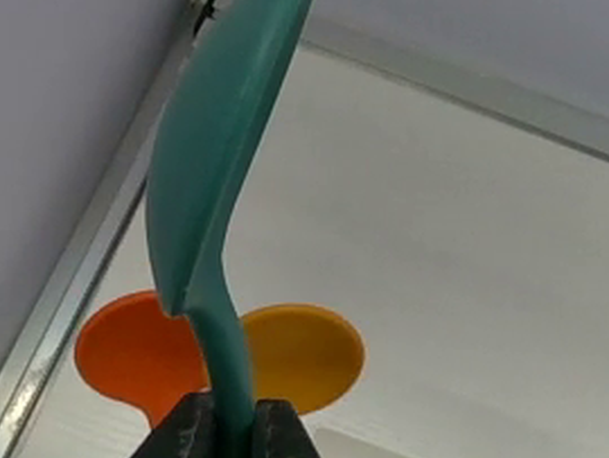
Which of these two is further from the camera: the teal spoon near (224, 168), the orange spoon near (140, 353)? orange spoon
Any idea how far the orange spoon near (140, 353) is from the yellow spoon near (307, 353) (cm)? 4.1
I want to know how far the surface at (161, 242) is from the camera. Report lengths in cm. 12.6
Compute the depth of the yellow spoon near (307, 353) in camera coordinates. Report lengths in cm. 21.7
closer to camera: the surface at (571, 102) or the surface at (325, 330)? surface at (325, 330)
